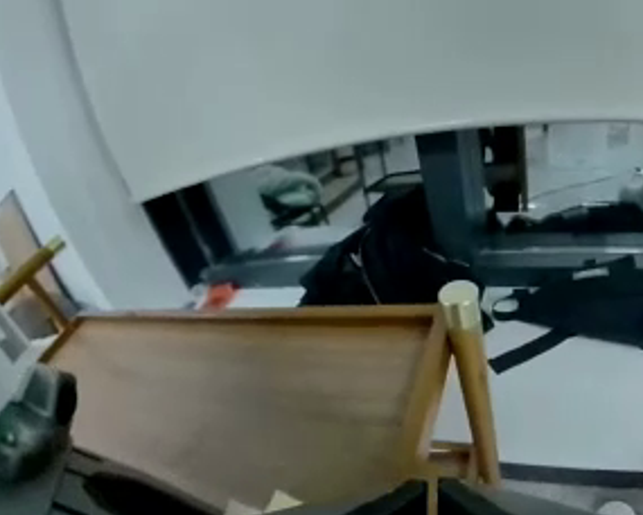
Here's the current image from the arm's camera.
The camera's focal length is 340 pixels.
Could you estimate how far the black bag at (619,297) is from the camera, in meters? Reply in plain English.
The distance from the camera to the black bag at (619,297) is 0.439 m.
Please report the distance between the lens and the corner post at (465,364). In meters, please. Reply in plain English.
Looking through the camera, the corner post at (465,364) is about 0.200 m away.
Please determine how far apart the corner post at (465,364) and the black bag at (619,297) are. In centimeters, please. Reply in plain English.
The estimated distance from the black bag at (619,297) to the corner post at (465,364) is 47.8 cm.
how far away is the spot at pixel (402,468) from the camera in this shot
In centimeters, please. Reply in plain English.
The camera sees the spot at pixel (402,468) at a depth of 14.0 cm.
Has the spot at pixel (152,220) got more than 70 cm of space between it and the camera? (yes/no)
yes
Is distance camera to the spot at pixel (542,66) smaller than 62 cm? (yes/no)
yes
